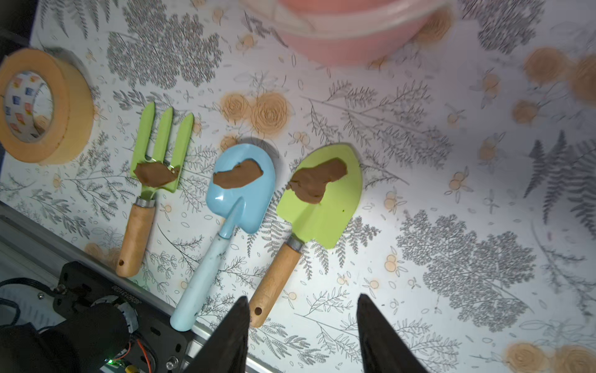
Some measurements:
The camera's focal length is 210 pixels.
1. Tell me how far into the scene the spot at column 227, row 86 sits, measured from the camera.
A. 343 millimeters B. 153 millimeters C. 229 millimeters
C
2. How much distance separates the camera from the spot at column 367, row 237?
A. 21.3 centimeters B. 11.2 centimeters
A
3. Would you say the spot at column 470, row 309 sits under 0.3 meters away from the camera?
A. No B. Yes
B
